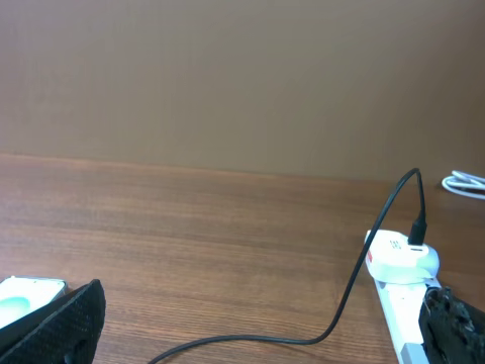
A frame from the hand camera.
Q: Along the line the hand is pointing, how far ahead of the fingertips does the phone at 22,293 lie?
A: 172 mm forward.
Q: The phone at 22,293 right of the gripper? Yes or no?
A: no
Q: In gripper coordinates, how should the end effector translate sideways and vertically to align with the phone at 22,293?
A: 239 mm left, then 164 mm down.
